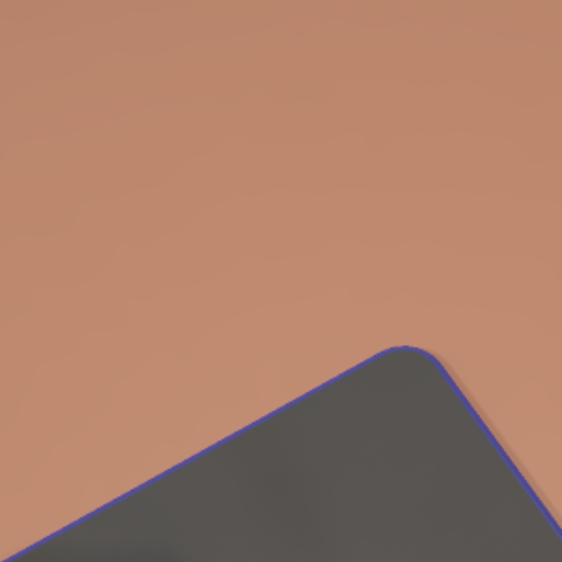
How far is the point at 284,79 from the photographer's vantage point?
0.258m

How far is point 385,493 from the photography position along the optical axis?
173 millimetres

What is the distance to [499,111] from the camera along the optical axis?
0.237m

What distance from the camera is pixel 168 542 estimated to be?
6.87 inches

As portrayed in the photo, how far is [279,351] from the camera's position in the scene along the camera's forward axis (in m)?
0.205

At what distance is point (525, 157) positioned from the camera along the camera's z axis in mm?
226

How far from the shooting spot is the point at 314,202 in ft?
0.751

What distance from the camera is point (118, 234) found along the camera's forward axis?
0.234 meters

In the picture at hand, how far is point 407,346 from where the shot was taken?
0.193m
